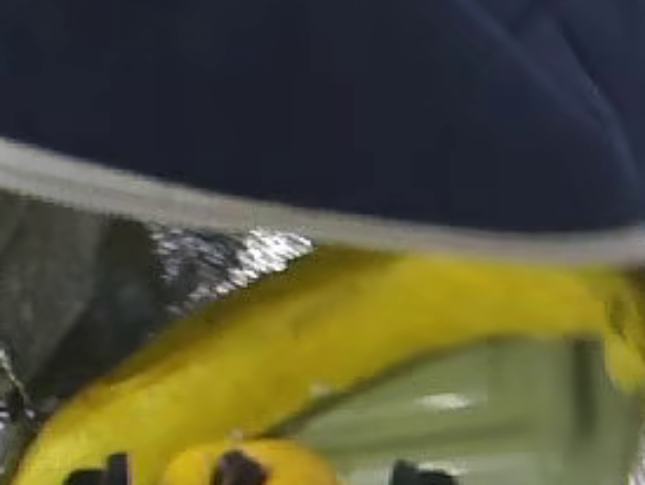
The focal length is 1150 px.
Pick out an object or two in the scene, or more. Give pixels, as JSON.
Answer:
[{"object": "banana", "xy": [333, 354]}]

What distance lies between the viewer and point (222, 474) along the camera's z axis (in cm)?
11.3

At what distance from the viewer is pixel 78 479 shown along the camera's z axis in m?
0.11

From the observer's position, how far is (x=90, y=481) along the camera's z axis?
0.359 ft

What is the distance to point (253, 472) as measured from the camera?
0.373ft
